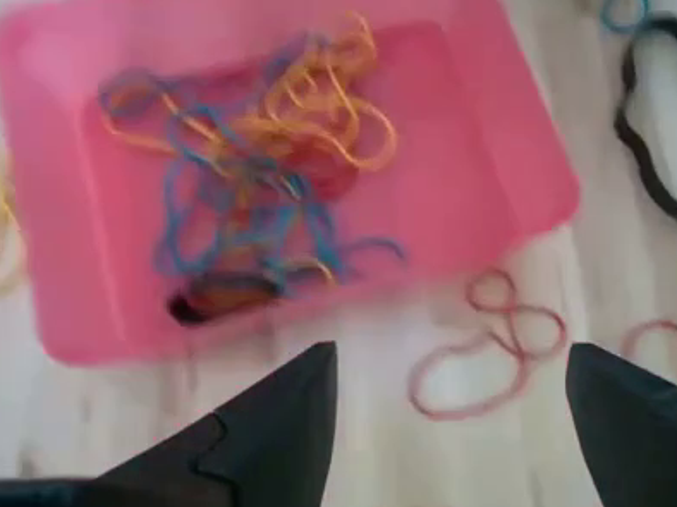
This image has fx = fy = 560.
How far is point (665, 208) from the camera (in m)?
0.34
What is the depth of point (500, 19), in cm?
29.4
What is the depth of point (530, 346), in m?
0.32
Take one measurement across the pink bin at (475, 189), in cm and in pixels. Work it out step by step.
Real size: about 25.4 cm
Edges: (16, 198), (533, 84)
Apparent size = sqrt((533 - 16)^2 + (198 - 84)^2) = 529 px
